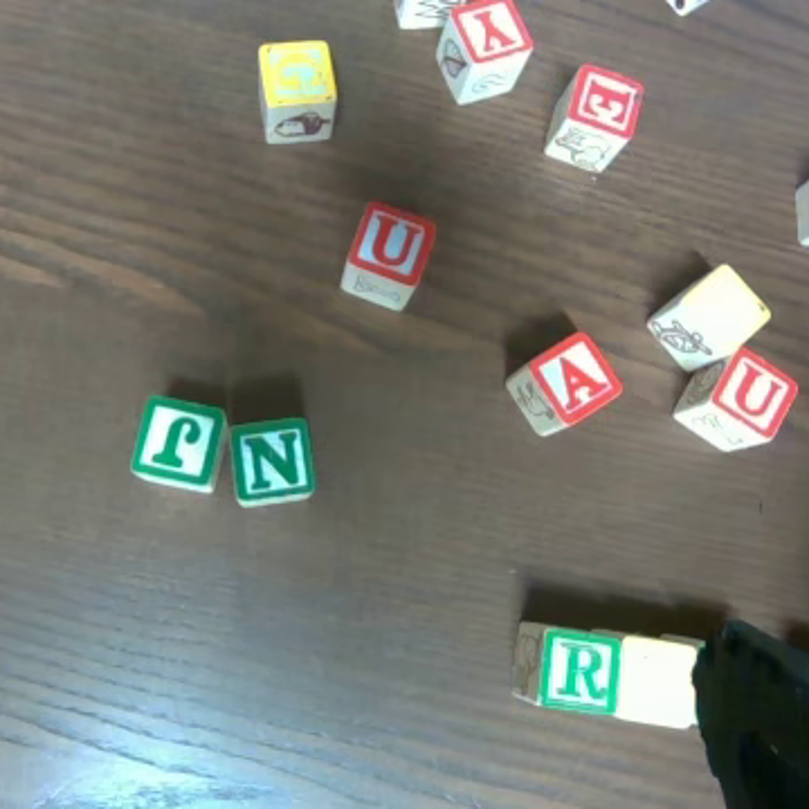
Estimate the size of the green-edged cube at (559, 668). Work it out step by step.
Actual span ≈ 3.8 cm
Edge pixels: (516, 661), (618, 678)
Apparent span = √((618 - 516)² + (678 - 661)²) = 103 px
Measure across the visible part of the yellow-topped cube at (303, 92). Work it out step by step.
Actual span ≈ 3.2 cm
Edge pixels: (259, 92), (335, 92)
Apparent span = 335 - 259 = 76 px
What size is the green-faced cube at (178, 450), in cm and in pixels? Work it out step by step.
Actual span ≈ 3.1 cm
Edge pixels: (171, 483), (189, 402)
Apparent span = √((189 - 171)² + (483 - 402)²) = 83 px
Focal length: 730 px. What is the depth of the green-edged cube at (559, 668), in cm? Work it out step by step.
Distance from the camera = focal length × actual span / apparent span = 730 × 3.8 / 103 = 26.9 cm
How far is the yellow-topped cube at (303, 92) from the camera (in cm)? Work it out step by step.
Distance from the camera = focal length × actual span / apparent span = 730 × 3.2 / 76 = 30.7 cm
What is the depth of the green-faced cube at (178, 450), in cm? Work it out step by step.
Distance from the camera = focal length × actual span / apparent span = 730 × 3.1 / 83 = 27.3 cm
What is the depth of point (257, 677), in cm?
28.7
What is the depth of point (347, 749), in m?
0.285
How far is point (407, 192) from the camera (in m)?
0.334
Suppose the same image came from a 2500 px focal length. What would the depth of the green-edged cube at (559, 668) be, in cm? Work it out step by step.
Distance from the camera = focal length × actual span / apparent span = 2500 × 3.8 / 103 = 92.2 cm
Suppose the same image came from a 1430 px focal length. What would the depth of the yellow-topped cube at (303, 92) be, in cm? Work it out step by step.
Distance from the camera = focal length × actual span / apparent span = 1430 × 3.2 / 76 = 60.2 cm
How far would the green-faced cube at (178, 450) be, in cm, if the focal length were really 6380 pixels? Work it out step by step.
Distance from the camera = focal length × actual span / apparent span = 6380 × 3.1 / 83 = 238.3 cm
